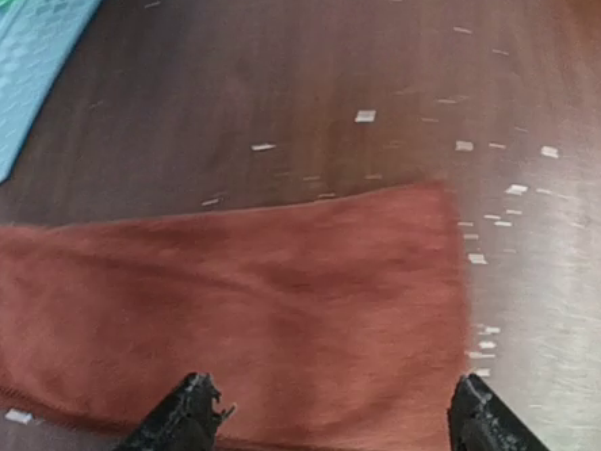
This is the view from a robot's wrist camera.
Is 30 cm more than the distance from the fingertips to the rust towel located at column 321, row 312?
Yep.
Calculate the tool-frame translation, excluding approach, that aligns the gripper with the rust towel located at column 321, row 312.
Left 0.4 cm; down 8.1 cm.
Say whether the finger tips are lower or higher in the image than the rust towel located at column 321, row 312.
Lower.
